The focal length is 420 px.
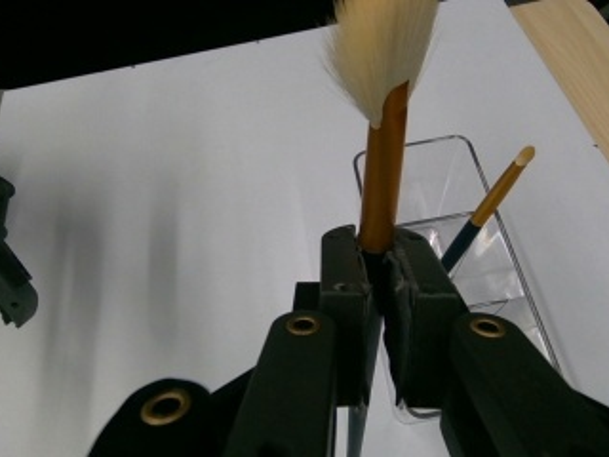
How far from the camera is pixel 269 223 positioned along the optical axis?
0.321 metres

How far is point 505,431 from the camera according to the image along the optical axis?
1.92 inches

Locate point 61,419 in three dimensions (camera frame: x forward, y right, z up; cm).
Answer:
(27.3, -15.5, -12.3)

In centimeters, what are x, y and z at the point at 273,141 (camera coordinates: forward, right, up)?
(35.6, -2.6, 7.4)

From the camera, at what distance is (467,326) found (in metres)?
0.068

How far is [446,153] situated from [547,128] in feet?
0.555

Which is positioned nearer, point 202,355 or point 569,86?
point 202,355

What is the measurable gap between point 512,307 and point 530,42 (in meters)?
0.304

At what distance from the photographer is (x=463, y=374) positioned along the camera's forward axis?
0.063 m

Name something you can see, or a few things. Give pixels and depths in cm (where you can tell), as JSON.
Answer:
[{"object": "orange-brown handle", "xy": [383, 179], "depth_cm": 8.8}, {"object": "white bristle tuft", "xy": [381, 52]}, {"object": "holder", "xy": [497, 286], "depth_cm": 19.8}]

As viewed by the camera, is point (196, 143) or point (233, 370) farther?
point (196, 143)

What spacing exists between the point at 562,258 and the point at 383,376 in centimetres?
15.2

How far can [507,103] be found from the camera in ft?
1.131

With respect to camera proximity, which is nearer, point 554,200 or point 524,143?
point 554,200

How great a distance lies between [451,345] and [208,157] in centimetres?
31.9

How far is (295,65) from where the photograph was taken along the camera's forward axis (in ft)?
1.291

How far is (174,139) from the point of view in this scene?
0.371 metres

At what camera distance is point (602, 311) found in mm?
260
